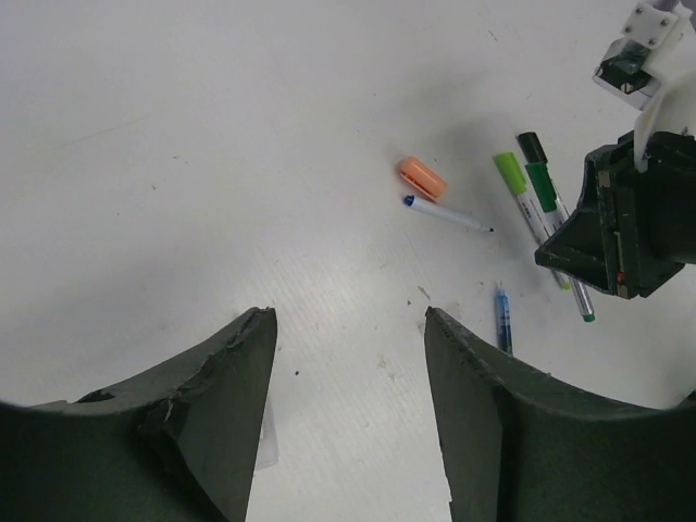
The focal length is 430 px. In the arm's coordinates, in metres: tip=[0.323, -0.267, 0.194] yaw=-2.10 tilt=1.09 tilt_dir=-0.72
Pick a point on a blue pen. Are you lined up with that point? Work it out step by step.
Blue pen: pixel (501, 299)
Where the gripper would land if lowered straight down: (272, 331)
Error right in the image ≈ 0.197 m
Error up in the image ≈ 0.030 m
Image right, in the arm's axes = (cos(yaw), sin(yaw)) = (cos(-2.10), sin(-2.10)) = (-0.505, -0.863)
Image up, in the arm's axes = (-sin(yaw), cos(yaw)) = (0.863, -0.505)
Move = error right × image right + error up × image up = 0.197 × (-0.505, -0.863) + 0.030 × (0.863, -0.505) = (-0.074, -0.185) m
Goal = tip + move = (0.323, -0.267) + (-0.074, -0.185) = (0.249, -0.452) m
Distance to move = √((-0.074)² + (-0.185)²) = 0.199 m
Lined up (within 0.02 m)? 0.199 ≥ 0.02, so no
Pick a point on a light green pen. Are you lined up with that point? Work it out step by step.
Light green pen: pixel (506, 162)
Where the gripper would land if lowered straight down: (272, 331)
Error right in the image ≈ 0.203 m
Error up in the image ≈ 0.154 m
Image right, in the arm's axes = (cos(yaw), sin(yaw)) = (cos(-2.10), sin(-2.10)) = (-0.505, -0.863)
Image up, in the arm's axes = (-sin(yaw), cos(yaw)) = (0.863, -0.505)
Move = error right × image right + error up × image up = 0.203 × (-0.505, -0.863) + 0.154 × (0.863, -0.505) = (0.030, -0.253) m
Goal = tip + move = (0.323, -0.267) + (0.030, -0.253) = (0.353, -0.520) m
Distance to move = √(0.030² + (-0.253)²) = 0.255 m
Lined up (within 0.02 m)? 0.255 ≥ 0.02, so no
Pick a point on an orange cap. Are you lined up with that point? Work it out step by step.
Orange cap: pixel (414, 171)
Where the gripper would land if lowered straight down: (272, 331)
Error right in the image ≈ 0.105 m
Error up in the image ≈ 0.129 m
Image right, in the arm's axes = (cos(yaw), sin(yaw)) = (cos(-2.10), sin(-2.10)) = (-0.505, -0.863)
Image up, in the arm's axes = (-sin(yaw), cos(yaw)) = (0.863, -0.505)
Move = error right × image right + error up × image up = 0.105 × (-0.505, -0.863) + 0.129 × (0.863, -0.505) = (0.058, -0.156) m
Goal = tip + move = (0.323, -0.267) + (0.058, -0.156) = (0.381, -0.423) m
Distance to move = √(0.058² + (-0.156)²) = 0.166 m
Lined up (within 0.02 m)? 0.166 ≥ 0.02, so no
